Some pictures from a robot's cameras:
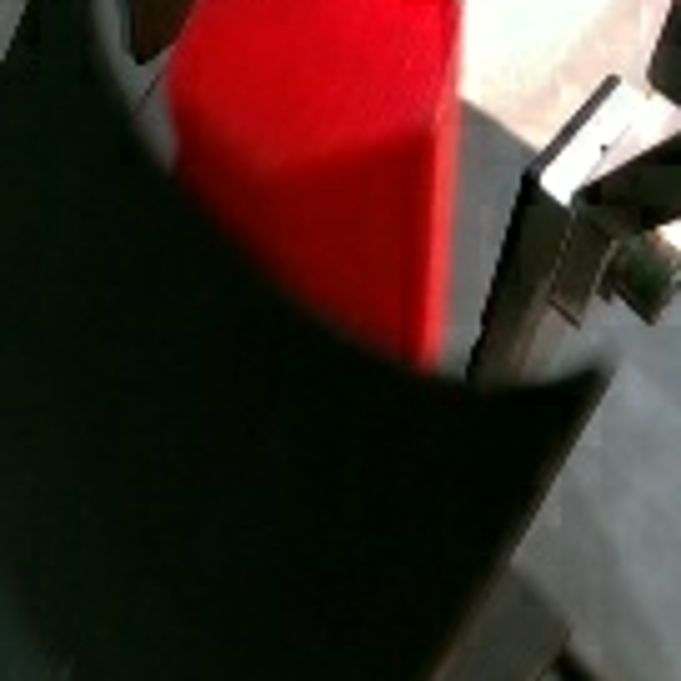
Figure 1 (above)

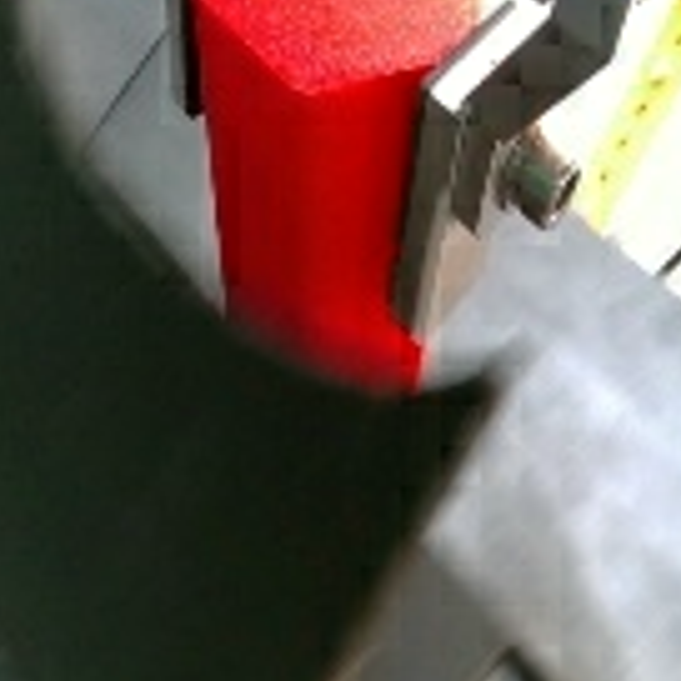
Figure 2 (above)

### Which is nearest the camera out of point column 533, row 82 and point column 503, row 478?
point column 533, row 82

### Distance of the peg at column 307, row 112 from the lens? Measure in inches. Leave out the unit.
4.4

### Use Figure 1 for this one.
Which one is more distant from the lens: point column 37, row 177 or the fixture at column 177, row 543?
point column 37, row 177

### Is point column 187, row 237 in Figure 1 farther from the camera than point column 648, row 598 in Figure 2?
no

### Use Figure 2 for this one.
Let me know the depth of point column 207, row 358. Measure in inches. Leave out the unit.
4.3

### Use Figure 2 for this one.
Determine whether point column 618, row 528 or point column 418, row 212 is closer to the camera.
point column 418, row 212

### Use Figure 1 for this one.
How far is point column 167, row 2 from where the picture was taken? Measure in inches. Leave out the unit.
5.7

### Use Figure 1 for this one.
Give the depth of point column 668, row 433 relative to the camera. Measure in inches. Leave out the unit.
14.4

